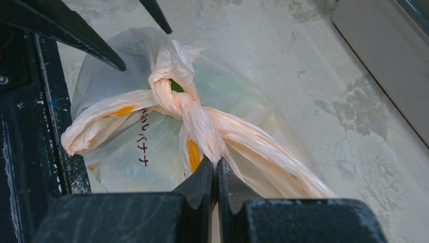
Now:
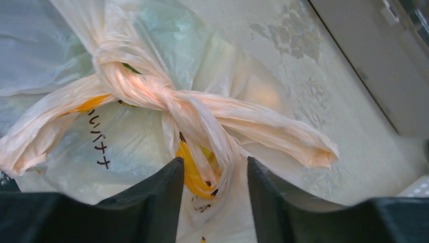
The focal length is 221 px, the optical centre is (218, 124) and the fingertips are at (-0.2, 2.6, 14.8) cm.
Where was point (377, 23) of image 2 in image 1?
out of view
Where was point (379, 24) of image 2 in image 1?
out of view
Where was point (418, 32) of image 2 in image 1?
out of view
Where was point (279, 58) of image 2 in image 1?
[343, 134]
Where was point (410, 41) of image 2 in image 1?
out of view
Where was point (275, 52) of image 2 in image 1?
[340, 128]
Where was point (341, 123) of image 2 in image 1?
[418, 209]
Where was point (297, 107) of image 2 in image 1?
[363, 186]
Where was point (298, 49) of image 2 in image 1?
[364, 126]
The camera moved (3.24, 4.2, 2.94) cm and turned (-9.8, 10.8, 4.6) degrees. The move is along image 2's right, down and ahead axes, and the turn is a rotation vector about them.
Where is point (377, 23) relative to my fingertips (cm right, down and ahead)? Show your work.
Match in image 1: out of view, so can't triangulate
Depth ~ 26.0 cm
Right of the camera ~ 19.1 cm
Down from the camera ~ -12.1 cm
From the fingertips = (right, down, depth) - fingertips = (19.1, -12.1, 26.0) - (-0.2, 2.6, 14.8) = (19.3, -14.7, 11.2) cm
Would the fingertips close on that exact spot? no
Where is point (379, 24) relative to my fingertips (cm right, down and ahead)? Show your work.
Match in image 1: out of view, so can't triangulate
Depth ~ 25.9 cm
Right of the camera ~ 19.2 cm
Down from the camera ~ -12.0 cm
From the fingertips = (right, down, depth) - fingertips = (19.2, -12.0, 25.9) - (-0.2, 2.6, 14.8) = (19.4, -14.6, 11.1) cm
Would the fingertips close on that exact spot? no
